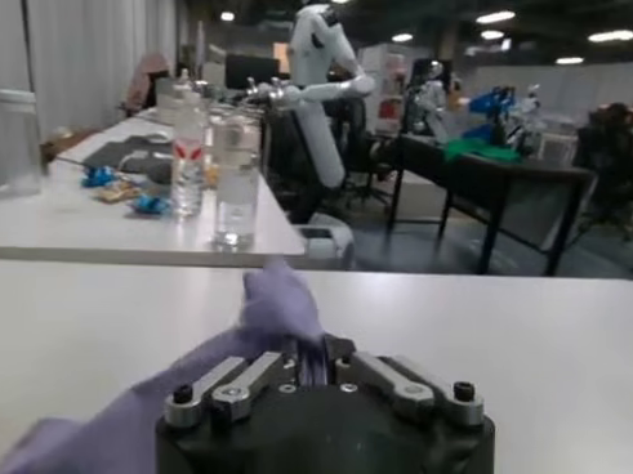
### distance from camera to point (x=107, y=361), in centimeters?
38.7 cm.

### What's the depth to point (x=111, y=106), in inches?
173.9 in.

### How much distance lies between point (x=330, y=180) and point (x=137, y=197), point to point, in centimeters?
157.9 cm.

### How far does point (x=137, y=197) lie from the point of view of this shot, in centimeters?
86.8 cm.

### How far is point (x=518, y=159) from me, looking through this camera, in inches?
101.3 in.

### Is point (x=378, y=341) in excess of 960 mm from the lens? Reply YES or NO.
NO.

